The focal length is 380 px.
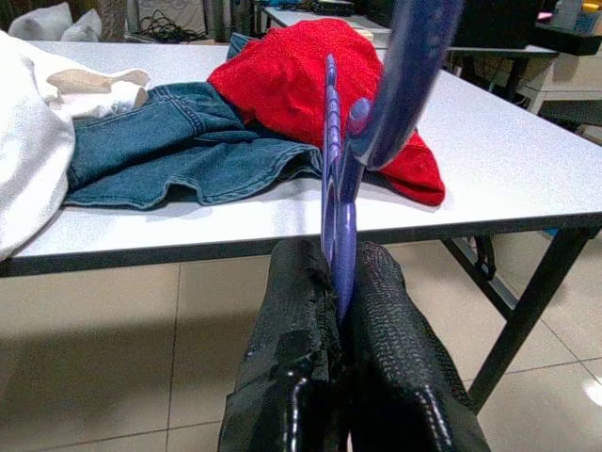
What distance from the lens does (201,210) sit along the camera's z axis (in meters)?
0.297

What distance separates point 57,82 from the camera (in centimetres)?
34.6

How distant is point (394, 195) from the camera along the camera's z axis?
13.34 inches

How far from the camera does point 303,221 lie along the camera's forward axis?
0.295m

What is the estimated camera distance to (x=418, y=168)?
33.1 centimetres

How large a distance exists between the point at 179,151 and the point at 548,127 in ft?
1.638

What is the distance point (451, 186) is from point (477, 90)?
0.397 metres

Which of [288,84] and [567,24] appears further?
[567,24]

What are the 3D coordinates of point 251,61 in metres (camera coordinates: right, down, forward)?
(-0.051, -0.165, 0.385)

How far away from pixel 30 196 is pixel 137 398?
2.548ft

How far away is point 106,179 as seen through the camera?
1.027 ft

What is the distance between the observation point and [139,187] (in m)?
0.305

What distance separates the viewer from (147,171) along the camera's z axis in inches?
12.73

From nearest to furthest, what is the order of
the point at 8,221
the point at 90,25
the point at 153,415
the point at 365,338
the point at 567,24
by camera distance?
the point at 365,338 < the point at 8,221 < the point at 153,415 < the point at 567,24 < the point at 90,25

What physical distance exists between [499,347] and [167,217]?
1.891ft

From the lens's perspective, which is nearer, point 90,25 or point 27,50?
point 27,50

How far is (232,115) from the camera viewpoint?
0.393 metres

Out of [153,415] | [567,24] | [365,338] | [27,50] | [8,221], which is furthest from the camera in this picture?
[567,24]

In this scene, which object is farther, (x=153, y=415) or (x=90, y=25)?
(x=90, y=25)

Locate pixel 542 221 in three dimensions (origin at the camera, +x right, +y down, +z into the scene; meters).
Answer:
(0.215, -0.002, 0.338)

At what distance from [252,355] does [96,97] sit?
0.382 metres

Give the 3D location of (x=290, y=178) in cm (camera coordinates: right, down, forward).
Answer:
(-1.1, -4.1, 34.6)
